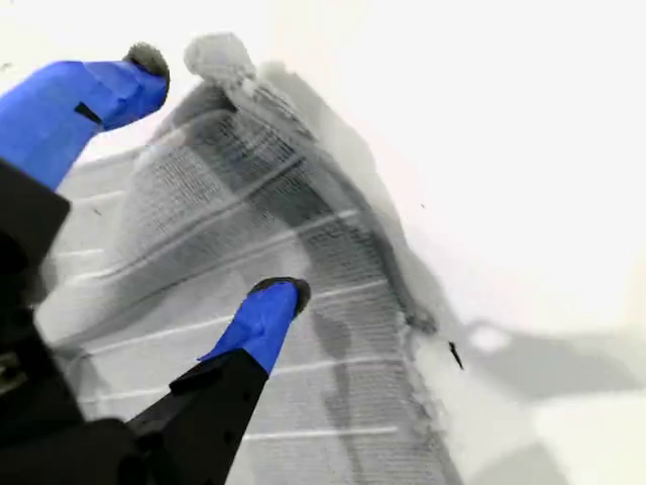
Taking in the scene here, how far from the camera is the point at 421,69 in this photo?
139mm

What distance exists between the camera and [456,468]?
15.5 centimetres

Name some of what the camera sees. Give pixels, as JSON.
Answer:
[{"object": "towel", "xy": [333, 332]}]

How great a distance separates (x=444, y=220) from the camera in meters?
0.14

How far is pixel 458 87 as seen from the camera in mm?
135
